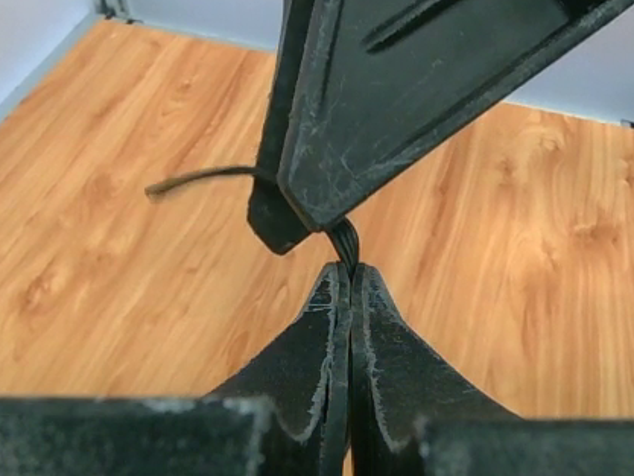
please estimate depth for the surface at (549, 75)
73.1 cm
Need the farther of the surface at (481, 134) and the surface at (169, 283) from the camera.
The surface at (481, 134)
How far off is the surface at (415, 195) from whoever took this picture?
61.0 cm
Of the surface at (563, 262) and the surface at (327, 391), which has the smaller depth?
The surface at (327, 391)
From this vantage point, how far off is the surface at (633, 224)?
58.7 cm
Please determine how far apart the surface at (549, 75) and the surface at (415, 195) are.
25.8 cm
What's the as-the-crow-flies distance from the surface at (327, 391) to the surface at (169, 283)?
48.8 cm
